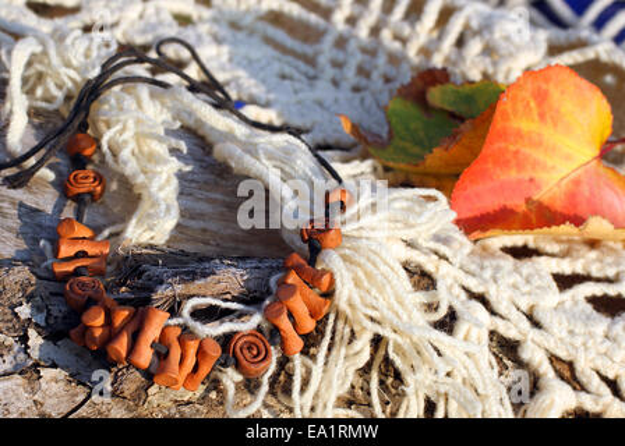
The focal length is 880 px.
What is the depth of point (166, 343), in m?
0.254
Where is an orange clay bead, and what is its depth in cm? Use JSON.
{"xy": [147, 337], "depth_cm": 25.1}
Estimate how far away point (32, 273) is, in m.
0.271
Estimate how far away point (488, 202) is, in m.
0.297
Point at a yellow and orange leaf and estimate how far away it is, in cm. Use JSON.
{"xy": [431, 128], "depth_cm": 33.8}
